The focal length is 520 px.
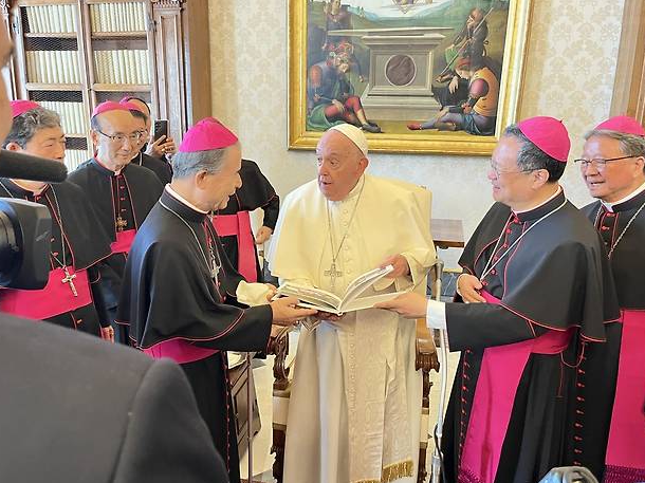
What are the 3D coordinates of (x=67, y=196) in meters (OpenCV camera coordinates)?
(-1.16, -0.21, 2.38)

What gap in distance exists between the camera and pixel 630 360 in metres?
2.07

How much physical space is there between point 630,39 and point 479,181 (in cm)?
156

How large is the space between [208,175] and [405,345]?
1.10 m

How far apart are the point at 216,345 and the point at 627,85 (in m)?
3.71

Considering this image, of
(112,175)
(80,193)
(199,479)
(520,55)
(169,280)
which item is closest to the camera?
(199,479)

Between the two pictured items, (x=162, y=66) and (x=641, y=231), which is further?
(x=162, y=66)

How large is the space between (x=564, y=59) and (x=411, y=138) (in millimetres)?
1402

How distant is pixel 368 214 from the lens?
228 cm

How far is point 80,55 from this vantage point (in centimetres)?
495

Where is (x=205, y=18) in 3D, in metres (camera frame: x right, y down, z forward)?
(-1.08, -2.07, 4.86)

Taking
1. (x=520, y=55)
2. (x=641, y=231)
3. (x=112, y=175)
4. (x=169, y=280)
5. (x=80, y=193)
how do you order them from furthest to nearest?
(x=520, y=55), (x=112, y=175), (x=80, y=193), (x=641, y=231), (x=169, y=280)

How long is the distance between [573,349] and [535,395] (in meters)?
0.24

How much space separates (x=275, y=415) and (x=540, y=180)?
1.50m

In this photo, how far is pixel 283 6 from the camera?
15.7ft

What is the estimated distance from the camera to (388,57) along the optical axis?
15.3 feet

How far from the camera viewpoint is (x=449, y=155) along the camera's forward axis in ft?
15.6

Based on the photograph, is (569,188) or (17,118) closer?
(17,118)

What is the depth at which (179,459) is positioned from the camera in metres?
0.49

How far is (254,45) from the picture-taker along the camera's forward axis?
492 cm

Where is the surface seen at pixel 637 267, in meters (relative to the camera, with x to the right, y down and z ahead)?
(1.23, 0.10, 2.04)

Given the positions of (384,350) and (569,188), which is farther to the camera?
(569,188)

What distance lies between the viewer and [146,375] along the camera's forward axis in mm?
463
